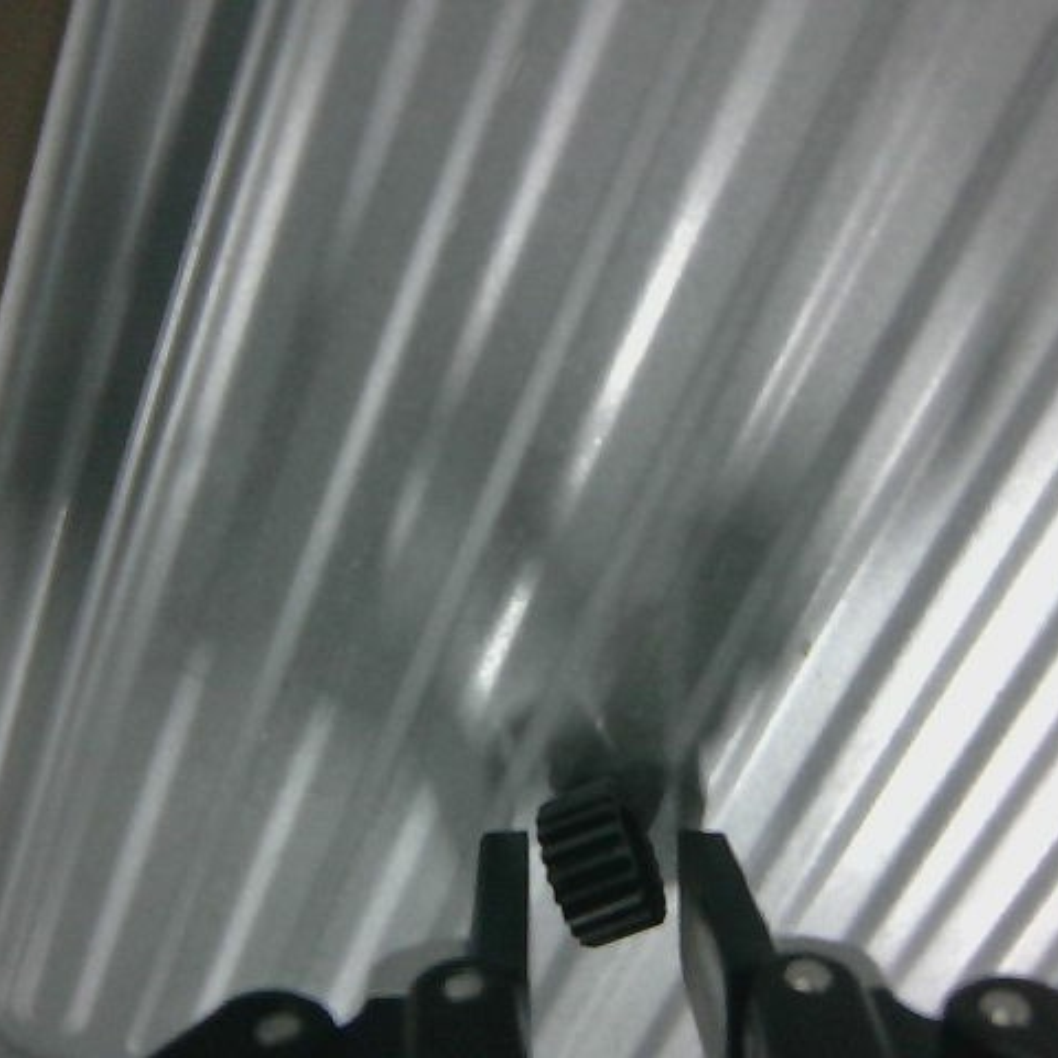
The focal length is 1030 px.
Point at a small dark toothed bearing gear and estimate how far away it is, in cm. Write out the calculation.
Location: (598, 854)
Endpoints: (572, 789), (627, 935)
Size in pixels = √((627 − 572)² + (935 − 789)²) = 156 px
Real size ≈ 2.2 cm
Depth = focal length × real size / size in pixels = 1030 × 2.2 / 156 = 14.5 cm
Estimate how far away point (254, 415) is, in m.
0.140
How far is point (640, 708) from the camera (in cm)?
15.1
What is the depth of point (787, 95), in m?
0.124
